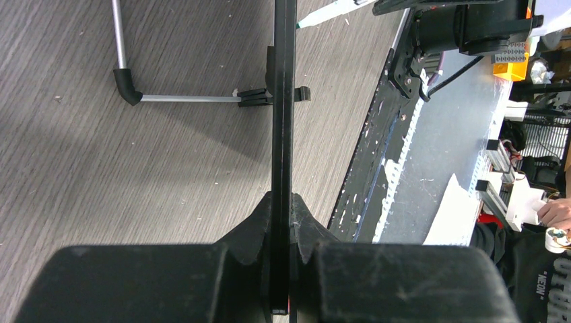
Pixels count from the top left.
(1) An arrow drawn on the photo from the marker at (322, 15) to the thin metal rod at (118, 21) points which way horizontally, left or right?
Solution: left
(2) A vertical partition drawn in the image halfway between the thin metal rod at (118, 21) and the marker at (322, 15) splits the picture in two. Which part holds the thin metal rod at (118, 21): left or right?
Solution: left
